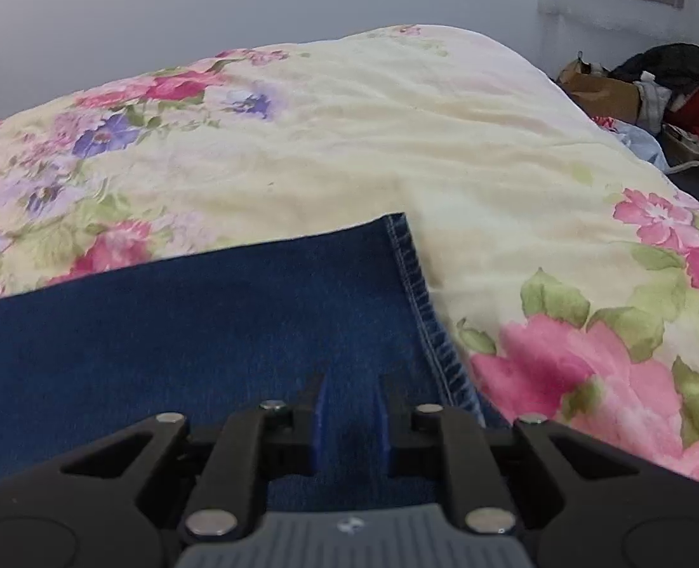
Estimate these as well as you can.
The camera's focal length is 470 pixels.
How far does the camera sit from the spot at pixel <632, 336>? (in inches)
8.5 in.
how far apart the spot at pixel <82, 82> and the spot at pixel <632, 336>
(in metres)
2.016 m.
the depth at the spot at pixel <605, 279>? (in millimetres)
246 mm.
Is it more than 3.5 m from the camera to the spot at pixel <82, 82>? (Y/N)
N.
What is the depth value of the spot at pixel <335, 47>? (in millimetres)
631 mm.
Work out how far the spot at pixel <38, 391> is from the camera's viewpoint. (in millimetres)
228 mm.
